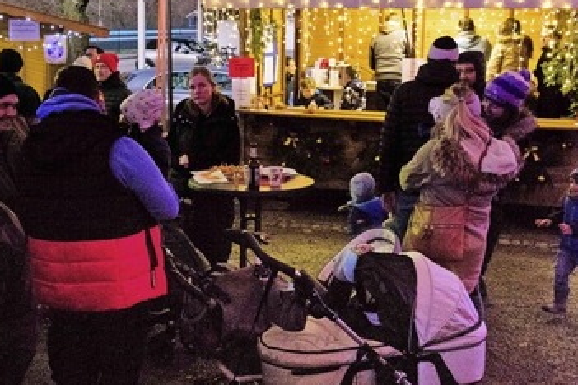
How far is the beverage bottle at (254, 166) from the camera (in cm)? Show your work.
Opposite edges: (253, 145), (254, 191)
True span ~ 37.9 cm
Span in the image = sqrt((254 - 253)**2 + (191 - 145)**2) = 46 px
Focal length ~ 770 px
Depth = focal length * true span / span in the image = 770 * 37.9 / 46 = 634.4 cm
